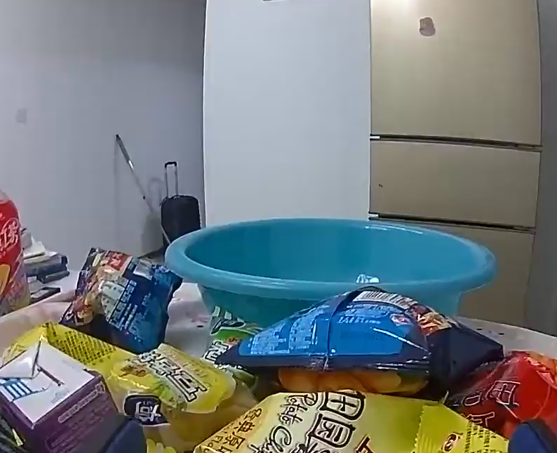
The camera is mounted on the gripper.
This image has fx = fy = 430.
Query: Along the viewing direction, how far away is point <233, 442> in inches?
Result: 6.4 in.
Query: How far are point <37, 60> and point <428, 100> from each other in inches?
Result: 96.7 in.
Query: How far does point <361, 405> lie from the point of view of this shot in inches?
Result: 6.6 in.
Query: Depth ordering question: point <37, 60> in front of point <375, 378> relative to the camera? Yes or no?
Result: No.
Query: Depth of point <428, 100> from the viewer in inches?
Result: 46.0 in.
